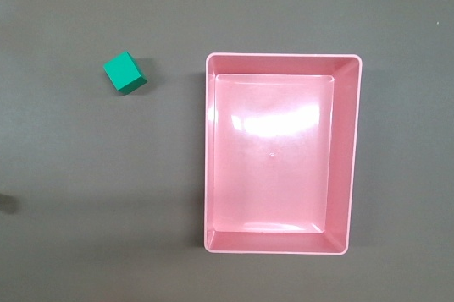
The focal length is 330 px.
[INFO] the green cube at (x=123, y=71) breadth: 5.1 centimetres.
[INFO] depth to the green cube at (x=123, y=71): 55.8 centimetres.
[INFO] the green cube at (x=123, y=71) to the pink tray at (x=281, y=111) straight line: 29.0 centimetres.
